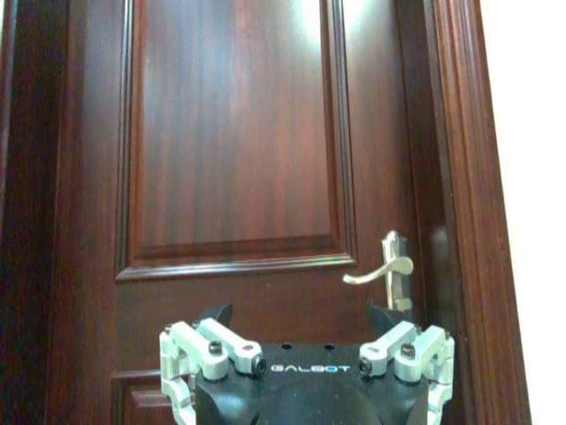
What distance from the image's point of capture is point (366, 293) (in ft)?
1.715

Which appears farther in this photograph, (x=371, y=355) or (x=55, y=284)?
(x=55, y=284)

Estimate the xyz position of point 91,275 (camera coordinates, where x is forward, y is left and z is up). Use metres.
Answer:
(0.538, 0.368, -0.084)

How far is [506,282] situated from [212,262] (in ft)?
1.524

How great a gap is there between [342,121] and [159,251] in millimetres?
394

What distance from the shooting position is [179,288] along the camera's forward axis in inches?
21.00

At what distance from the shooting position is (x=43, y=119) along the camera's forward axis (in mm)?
513

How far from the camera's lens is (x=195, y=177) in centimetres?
55.7

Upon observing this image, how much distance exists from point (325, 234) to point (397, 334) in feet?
1.289

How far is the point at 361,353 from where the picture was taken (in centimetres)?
13.4

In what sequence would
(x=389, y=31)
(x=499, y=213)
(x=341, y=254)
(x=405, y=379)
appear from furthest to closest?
1. (x=389, y=31)
2. (x=341, y=254)
3. (x=499, y=213)
4. (x=405, y=379)

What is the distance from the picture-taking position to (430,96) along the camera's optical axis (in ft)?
1.582

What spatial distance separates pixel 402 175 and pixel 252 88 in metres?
0.317

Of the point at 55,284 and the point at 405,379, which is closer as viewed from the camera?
the point at 405,379

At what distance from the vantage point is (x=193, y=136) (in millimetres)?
567

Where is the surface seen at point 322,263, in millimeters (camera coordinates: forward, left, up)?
(531, -63, -65)

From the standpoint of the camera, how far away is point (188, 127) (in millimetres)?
569

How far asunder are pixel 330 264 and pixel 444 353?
0.380 metres

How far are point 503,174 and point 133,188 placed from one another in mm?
638

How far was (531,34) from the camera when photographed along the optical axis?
0.466 metres

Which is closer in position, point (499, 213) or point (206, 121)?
point (499, 213)

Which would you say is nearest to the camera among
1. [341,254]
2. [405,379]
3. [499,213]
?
[405,379]

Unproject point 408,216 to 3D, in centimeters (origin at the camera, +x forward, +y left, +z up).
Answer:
(53.5, -22.2, -0.1)
